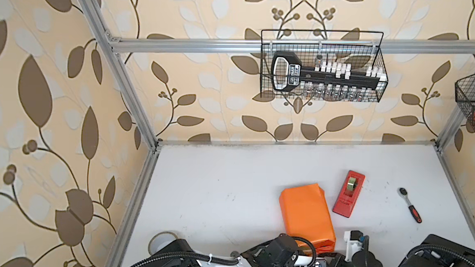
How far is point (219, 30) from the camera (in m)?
0.913
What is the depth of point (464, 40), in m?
0.928
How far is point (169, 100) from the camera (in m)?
1.109
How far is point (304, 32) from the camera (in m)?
0.915
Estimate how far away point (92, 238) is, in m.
0.887
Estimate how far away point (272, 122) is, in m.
1.187
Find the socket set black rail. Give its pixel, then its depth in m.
(329, 80), 0.855 m
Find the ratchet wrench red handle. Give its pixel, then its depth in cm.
(402, 191), 106.0 cm
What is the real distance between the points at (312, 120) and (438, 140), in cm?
53.1
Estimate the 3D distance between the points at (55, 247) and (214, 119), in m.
0.654
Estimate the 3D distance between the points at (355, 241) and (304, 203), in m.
0.210
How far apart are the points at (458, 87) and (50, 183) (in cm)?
110.0
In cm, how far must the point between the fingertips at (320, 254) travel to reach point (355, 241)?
13.2
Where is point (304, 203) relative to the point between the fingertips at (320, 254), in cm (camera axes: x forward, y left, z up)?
5.7, 4.4, 14.8
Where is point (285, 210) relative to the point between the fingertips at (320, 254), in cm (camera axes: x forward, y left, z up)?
4.0, 10.5, 12.9
